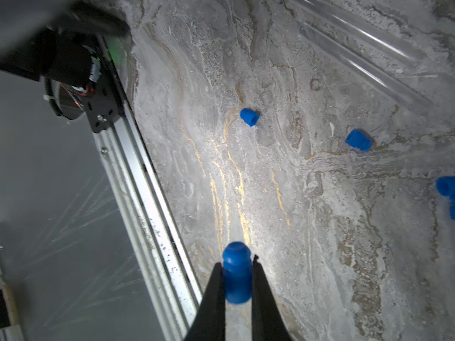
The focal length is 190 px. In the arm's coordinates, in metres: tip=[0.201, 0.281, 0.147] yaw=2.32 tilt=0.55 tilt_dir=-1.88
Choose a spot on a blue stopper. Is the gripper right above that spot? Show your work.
Blue stopper: pixel (237, 273)
Going straight down, the gripper lands at: (244, 276)
Error right in the image ~ -0.002 m
Error up in the image ~ 0.006 m
Image right, in the arm's axes = (cos(yaw), sin(yaw)) = (cos(2.32), sin(2.32)) = (-0.681, 0.732)
Image up, in the arm's axes = (-sin(yaw), cos(yaw)) = (-0.732, -0.681)
Move = error right * image right + error up * image up = -0.002 * (-0.681, 0.732) + 0.006 * (-0.732, -0.681) = (-0.003, -0.006) m
Target = tip + move = (0.201, 0.281) + (-0.003, -0.006) = (0.198, 0.275) m
Length of the move = sqrt((-0.003)**2 + (-0.006)**2) = 0.007 m
Lined up (within 0.02 m)? 0.007 < 0.02, so yes
